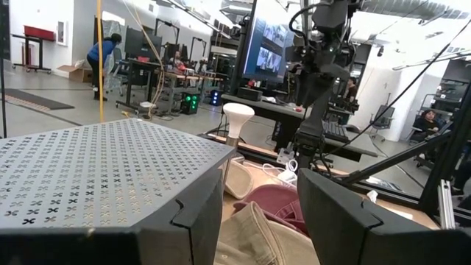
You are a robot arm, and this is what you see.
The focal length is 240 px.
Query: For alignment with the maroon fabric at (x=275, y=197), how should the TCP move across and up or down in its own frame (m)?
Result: 0.070 metres to the right, then 0.244 metres down
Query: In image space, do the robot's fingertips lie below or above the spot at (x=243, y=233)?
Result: above
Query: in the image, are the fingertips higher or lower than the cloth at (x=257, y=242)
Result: higher
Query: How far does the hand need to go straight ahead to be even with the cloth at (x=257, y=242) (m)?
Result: 0.169 metres
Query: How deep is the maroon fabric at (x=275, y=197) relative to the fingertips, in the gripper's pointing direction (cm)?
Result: 33.6 centimetres
